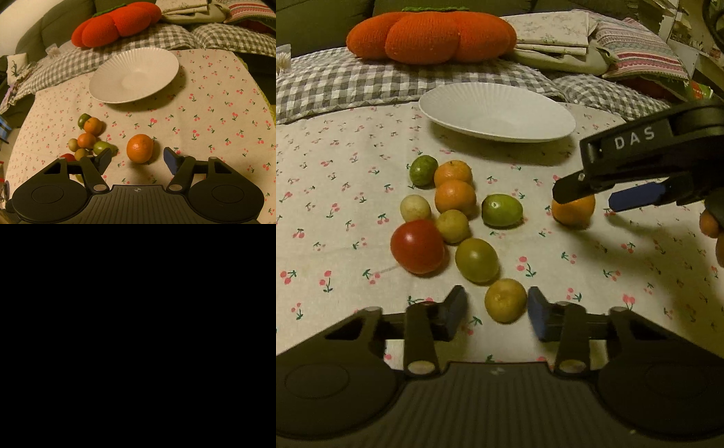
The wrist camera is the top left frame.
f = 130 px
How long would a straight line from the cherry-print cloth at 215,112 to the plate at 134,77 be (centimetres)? 20.5
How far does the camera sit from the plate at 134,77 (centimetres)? 31.0
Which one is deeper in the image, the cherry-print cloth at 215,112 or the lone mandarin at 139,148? cherry-print cloth
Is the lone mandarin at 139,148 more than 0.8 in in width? Yep
